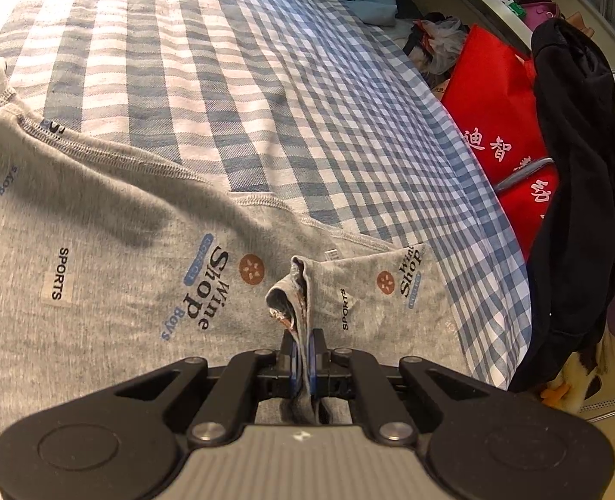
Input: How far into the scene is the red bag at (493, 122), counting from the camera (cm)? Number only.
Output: 52.1
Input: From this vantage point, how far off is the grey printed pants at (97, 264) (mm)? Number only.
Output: 128
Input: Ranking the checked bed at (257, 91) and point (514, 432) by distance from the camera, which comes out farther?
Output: checked bed at (257, 91)
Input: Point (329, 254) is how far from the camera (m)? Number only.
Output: 0.219
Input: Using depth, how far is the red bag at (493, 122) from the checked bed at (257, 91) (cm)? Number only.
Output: 50.2
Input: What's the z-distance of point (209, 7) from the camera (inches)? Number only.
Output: 11.6
